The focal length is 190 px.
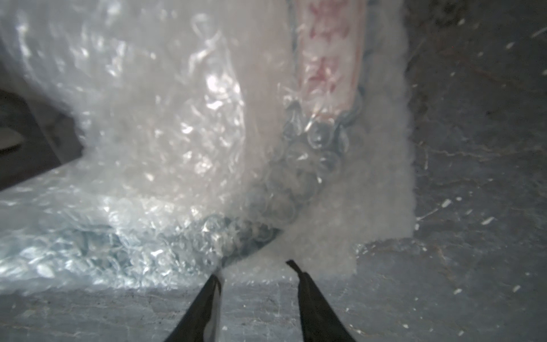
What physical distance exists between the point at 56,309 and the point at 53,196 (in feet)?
0.354

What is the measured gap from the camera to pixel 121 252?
8.5 cm

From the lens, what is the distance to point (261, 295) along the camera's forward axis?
0.433 ft

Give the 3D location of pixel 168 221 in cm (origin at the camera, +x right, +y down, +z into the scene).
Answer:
(-4.1, 2.0, 8.1)

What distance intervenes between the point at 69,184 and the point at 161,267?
4.8 cm

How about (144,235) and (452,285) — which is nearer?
(144,235)

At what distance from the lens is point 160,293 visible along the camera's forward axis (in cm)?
12.4

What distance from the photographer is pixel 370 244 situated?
0.399 feet

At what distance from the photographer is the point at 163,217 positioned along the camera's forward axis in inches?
3.16

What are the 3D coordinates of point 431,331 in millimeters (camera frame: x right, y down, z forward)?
(144, 129, 166)

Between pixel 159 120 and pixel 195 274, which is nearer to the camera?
pixel 159 120

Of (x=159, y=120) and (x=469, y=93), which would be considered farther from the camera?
(x=469, y=93)

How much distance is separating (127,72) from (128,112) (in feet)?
0.037

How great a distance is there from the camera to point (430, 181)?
0.108 m

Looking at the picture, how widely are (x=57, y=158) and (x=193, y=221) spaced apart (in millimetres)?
48

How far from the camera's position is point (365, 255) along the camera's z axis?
125 mm

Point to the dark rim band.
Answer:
(295, 183)

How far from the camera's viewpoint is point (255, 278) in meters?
0.120
